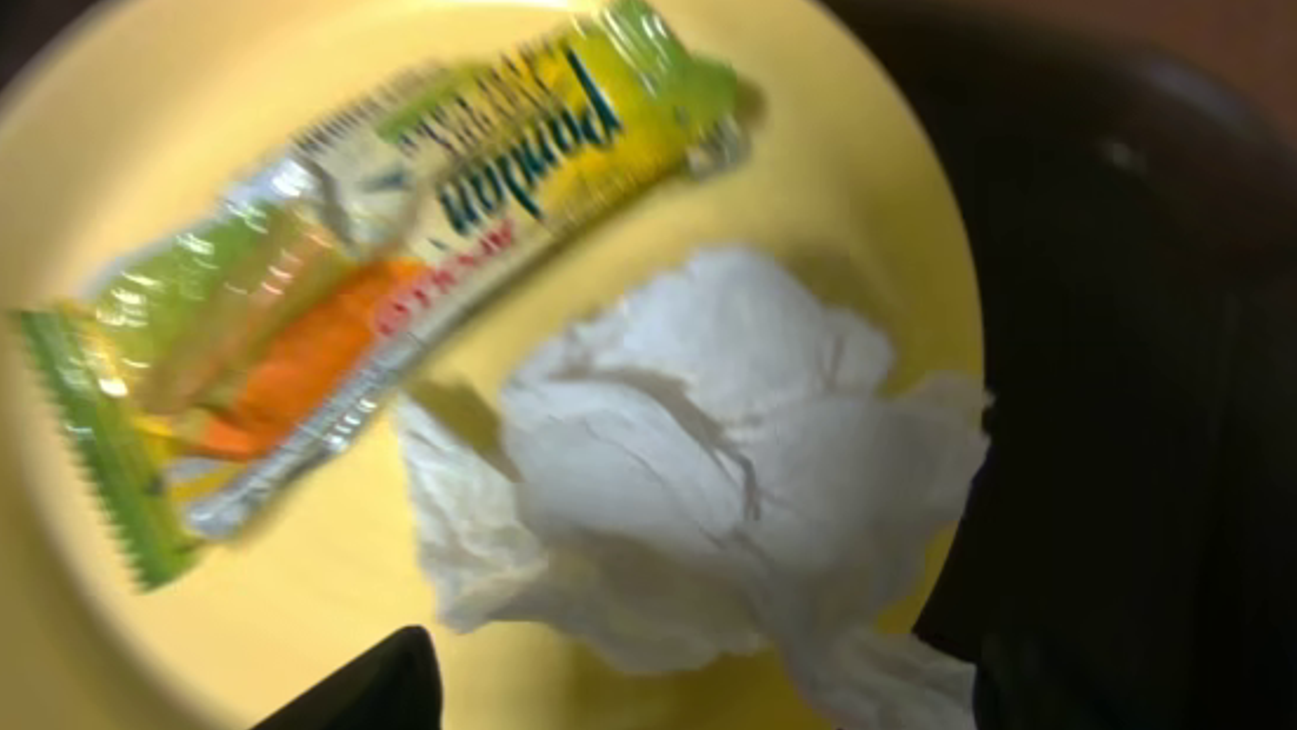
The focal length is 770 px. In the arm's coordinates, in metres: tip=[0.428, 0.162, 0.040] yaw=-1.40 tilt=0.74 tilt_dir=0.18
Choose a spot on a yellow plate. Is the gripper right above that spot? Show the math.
Yellow plate: pixel (111, 679)
Going straight down, the gripper lands at: (691, 684)
Offset right in the picture ≈ -0.098 m
Offset up in the picture ≈ 0.000 m
Picture right, in the arm's axes = (cos(yaw), sin(yaw)) = (cos(-1.40), sin(-1.40)) = (0.170, -0.985)
Picture up, in the arm's axes = (-sin(yaw), cos(yaw)) = (0.985, 0.170)
Move = offset right * picture right + offset up * picture up = -0.098 * (0.170, -0.985) + 0.000 * (0.985, 0.170) = (-0.017, 0.097) m
New position = tip + move = (0.428, 0.162) + (-0.017, 0.097) = (0.411, 0.259) m
Length of the move = sqrt((-0.017)^2 + 0.097^2) = 0.098 m
Lined up (within 0.02 m)? 0.098 >= 0.02, so no
